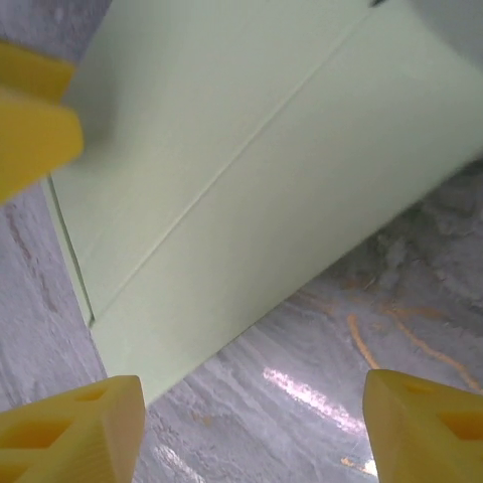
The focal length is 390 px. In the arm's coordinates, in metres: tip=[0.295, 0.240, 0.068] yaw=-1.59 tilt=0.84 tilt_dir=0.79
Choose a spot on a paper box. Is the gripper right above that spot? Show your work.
Paper box: pixel (258, 171)
Where the gripper would land: (350, 354)
Offset right in the image ~ -0.003 m
Offset up in the image ~ 0.056 m
Image right, in the arm's axes = (cos(yaw), sin(yaw)) = (cos(-1.59), sin(-1.59)) = (-0.019, -1.000)
Image up, in the arm's axes = (-sin(yaw), cos(yaw)) = (1.000, -0.019)
Move = offset right * image right + offset up * image up = -0.003 * (-0.019, -1.000) + 0.056 * (1.000, -0.019) = (0.056, 0.002) m
New position = tip + move = (0.295, 0.240) + (0.056, 0.002) = (0.351, 0.242) m
Length of the move = sqrt(0.056**2 + 0.002**2) = 0.056 m
Lined up (within 0.02 m)? 0.056 >= 0.02, so no
